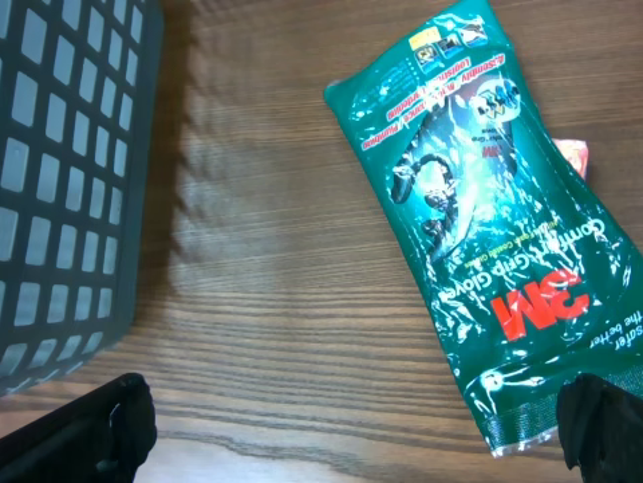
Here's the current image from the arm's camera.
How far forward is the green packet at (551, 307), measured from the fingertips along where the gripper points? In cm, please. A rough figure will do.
16 cm or so.
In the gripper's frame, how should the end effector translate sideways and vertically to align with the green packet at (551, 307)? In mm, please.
The gripper should go 119 mm to the right and 84 mm down.
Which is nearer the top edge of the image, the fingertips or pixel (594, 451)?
The fingertips are nearer the top of the image than pixel (594, 451).
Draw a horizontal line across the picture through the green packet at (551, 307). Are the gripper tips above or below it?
The gripper tips appear below the green packet at (551, 307) in the picture.
